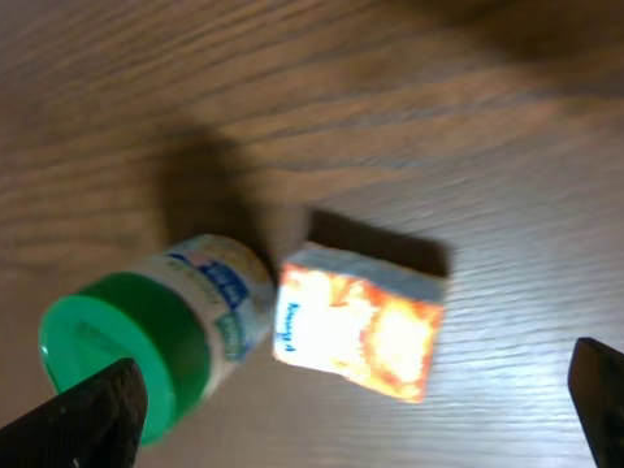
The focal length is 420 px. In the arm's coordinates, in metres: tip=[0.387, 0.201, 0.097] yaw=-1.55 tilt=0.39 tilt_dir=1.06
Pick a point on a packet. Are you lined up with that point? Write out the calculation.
Packet: at (359, 304)
Where the gripper would land: (424, 258)
Error right in the picture ~ -0.021 m
Error up in the picture ~ -0.015 m
Picture right, in the arm's axes = (cos(yaw), sin(yaw)) = (cos(-1.55), sin(-1.55)) = (0.021, -1.000)
Picture up, in the arm's axes = (-sin(yaw), cos(yaw)) = (1.000, 0.021)
Move = error right * picture right + error up * picture up = -0.021 * (0.021, -1.000) + (-0.015) * (1.000, 0.021) = (-0.015, 0.021) m
Goal = tip + move = (0.387, 0.201) + (-0.015, 0.021) = (0.372, 0.222) m
Length of the move = sqrt((-0.015)**2 + 0.021**2) = 0.026 m
Lined up (within 0.02 m)? 0.026 >= 0.02, so no
